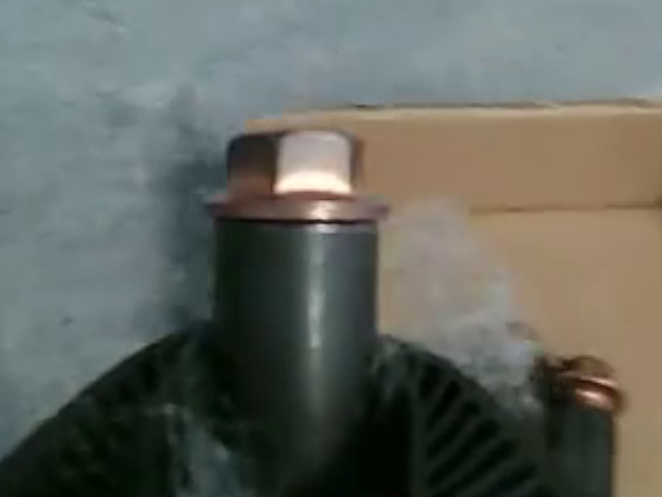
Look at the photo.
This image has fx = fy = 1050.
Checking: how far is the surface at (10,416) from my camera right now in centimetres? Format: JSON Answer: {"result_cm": 26.4}
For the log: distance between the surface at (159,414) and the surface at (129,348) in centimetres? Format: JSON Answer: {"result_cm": 17.6}
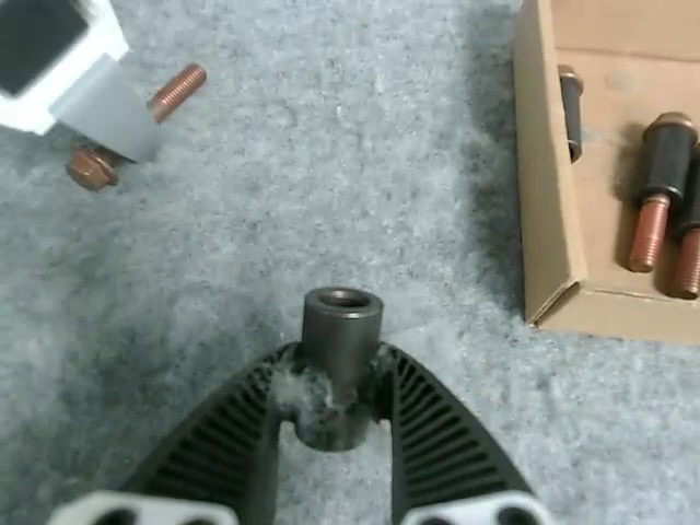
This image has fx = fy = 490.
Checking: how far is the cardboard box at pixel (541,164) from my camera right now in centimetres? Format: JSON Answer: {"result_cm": 18.2}
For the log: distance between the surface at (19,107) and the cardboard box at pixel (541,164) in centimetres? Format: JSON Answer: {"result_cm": 17.3}
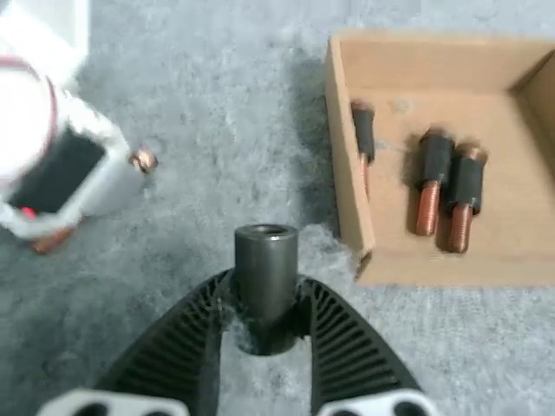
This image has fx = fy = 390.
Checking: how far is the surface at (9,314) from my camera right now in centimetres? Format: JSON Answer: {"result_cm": 17.2}
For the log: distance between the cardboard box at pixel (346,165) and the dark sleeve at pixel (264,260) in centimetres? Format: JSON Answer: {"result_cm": 10.1}
